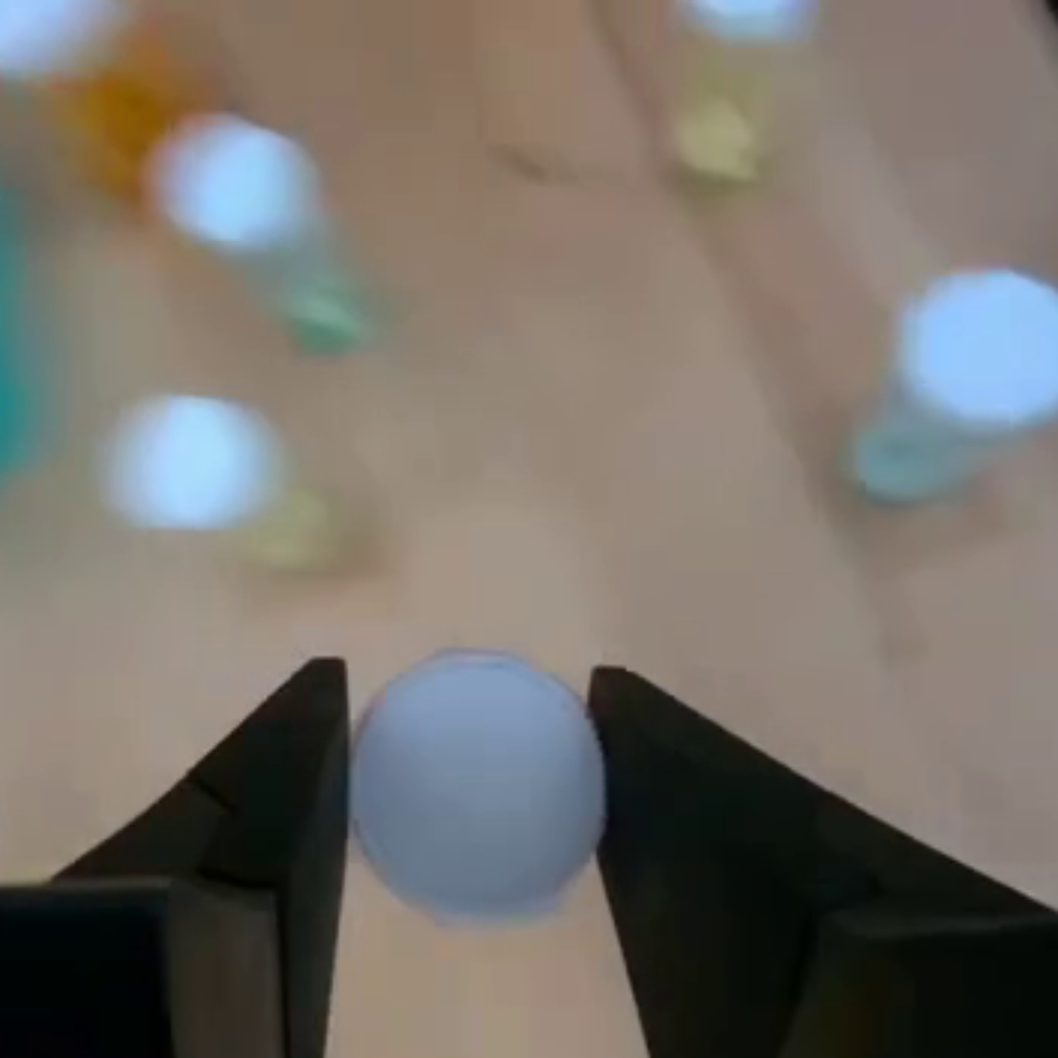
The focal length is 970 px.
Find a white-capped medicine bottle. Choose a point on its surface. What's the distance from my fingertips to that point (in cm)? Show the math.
Where the fingertips would meet: at (484, 721), depth ≈ 11.0 cm
White-capped medicine bottle: at (472, 783), depth ≈ 9.5 cm
Forward = object depth − fingertip depth = 9.5 − 11.0 = -1.5 cm
Right of the fingertips ≈ -0.3 cm
Down from the fingertips ≈ 0.4 cm
Straight-line distance = √(forward² + right² + down²) = √((-1.5)² + (-0.3)² + 0.4²) = 1.6 cm
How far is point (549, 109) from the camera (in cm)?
26.2
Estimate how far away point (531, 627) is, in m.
0.233
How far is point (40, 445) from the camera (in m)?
0.279
